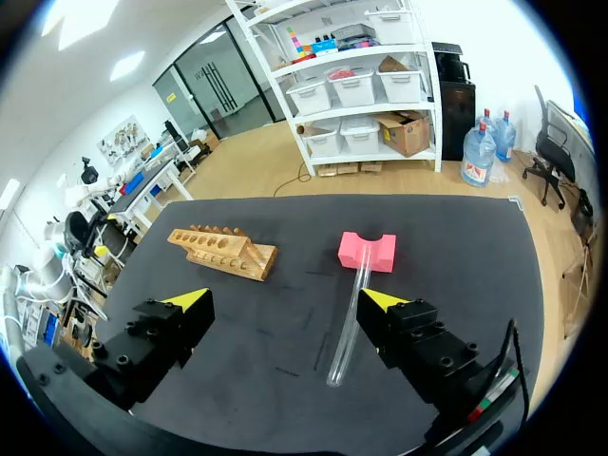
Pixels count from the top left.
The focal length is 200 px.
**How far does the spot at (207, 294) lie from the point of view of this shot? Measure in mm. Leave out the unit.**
98

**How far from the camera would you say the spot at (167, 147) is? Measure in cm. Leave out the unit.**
277.7

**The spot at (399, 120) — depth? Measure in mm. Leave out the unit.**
1170

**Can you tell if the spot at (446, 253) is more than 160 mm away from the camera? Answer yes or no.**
yes

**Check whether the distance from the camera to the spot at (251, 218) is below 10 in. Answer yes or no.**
no

